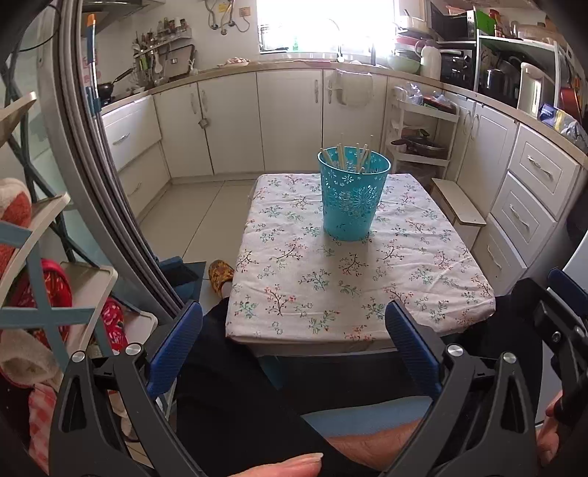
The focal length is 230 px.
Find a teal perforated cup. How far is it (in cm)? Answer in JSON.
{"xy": [350, 195], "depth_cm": 37.2}
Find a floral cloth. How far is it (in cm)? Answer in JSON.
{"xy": [294, 279], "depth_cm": 38.3}
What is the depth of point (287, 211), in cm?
52.8
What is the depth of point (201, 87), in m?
1.053
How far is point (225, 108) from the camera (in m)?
1.157
